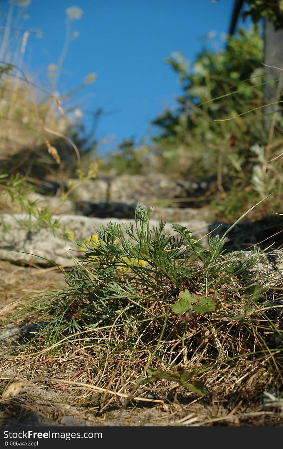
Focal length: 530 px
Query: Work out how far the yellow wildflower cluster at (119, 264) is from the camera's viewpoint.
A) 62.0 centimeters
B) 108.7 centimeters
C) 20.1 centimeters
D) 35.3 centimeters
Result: A)
